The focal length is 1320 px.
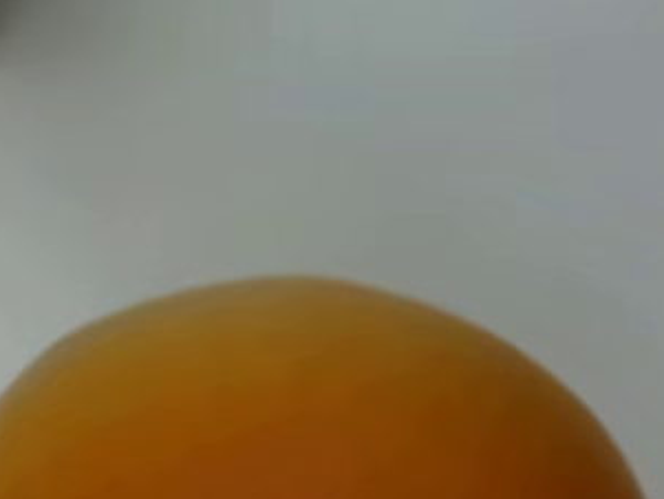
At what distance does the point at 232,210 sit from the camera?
0.203 metres

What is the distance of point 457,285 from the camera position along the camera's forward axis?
0.671ft

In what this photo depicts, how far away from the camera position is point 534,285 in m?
0.205

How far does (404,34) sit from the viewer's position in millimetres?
203

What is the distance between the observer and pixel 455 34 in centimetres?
20.4

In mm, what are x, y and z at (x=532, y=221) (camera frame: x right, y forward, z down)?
(30, 205, -4)

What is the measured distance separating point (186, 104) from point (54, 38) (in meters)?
0.022

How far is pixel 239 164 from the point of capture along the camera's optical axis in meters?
0.202

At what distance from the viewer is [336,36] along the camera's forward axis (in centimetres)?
20.2

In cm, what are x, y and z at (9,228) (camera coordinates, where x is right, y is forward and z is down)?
(-4.9, 20.1, -0.3)

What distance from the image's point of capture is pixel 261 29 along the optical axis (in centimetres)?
20.1

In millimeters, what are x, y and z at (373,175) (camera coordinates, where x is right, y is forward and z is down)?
(6, 203, -11)

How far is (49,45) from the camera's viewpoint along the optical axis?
0.200 meters

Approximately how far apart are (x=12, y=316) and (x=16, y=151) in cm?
2.5

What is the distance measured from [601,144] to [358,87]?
0.123 ft

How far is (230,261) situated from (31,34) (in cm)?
4.6

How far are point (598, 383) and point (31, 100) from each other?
0.097m
